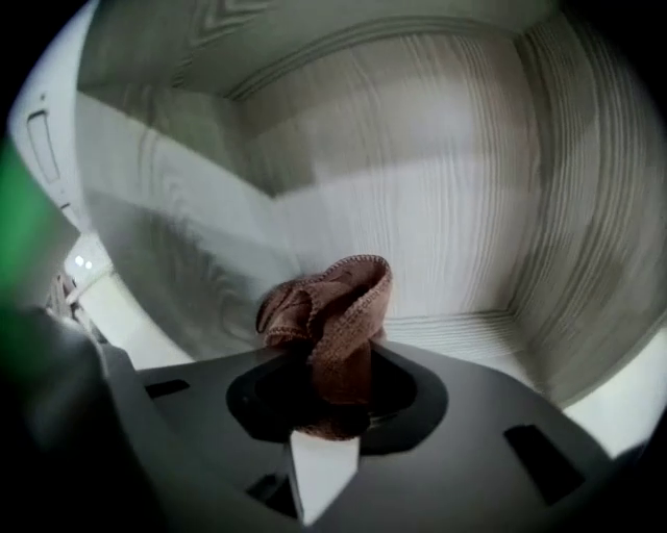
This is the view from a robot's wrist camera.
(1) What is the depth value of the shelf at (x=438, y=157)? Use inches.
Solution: 3.5 inches
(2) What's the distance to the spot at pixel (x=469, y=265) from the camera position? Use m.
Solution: 0.124 metres
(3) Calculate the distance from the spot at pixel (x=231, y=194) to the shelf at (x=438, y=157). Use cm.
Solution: 15.3 centimetres
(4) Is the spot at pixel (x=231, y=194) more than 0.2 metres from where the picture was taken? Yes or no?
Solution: No
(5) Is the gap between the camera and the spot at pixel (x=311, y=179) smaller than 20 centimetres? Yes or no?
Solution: Yes
